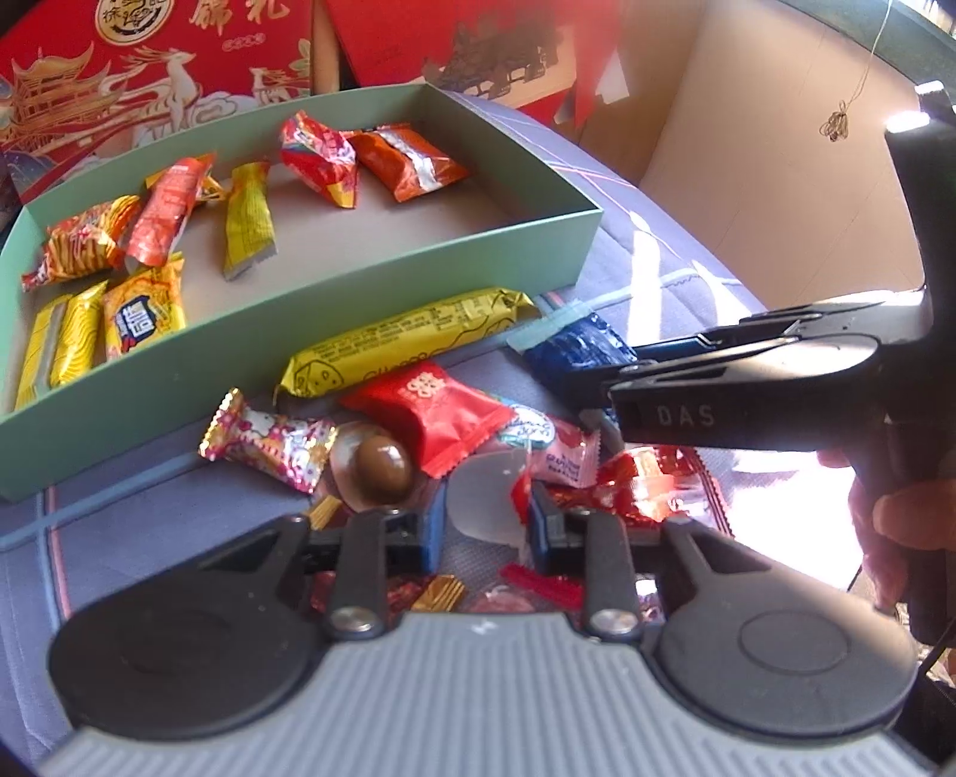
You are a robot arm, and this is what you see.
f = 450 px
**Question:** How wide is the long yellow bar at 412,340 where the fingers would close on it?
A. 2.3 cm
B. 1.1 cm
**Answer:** A

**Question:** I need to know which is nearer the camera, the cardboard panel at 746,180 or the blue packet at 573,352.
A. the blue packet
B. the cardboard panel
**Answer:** A

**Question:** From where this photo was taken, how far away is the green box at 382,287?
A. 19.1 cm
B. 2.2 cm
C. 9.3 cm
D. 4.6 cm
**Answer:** A

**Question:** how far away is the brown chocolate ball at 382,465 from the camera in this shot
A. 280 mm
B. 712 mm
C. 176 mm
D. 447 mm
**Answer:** C

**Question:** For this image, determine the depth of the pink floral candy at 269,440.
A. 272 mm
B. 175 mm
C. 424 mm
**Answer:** B

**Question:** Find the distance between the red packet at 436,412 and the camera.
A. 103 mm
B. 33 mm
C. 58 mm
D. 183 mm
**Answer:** D

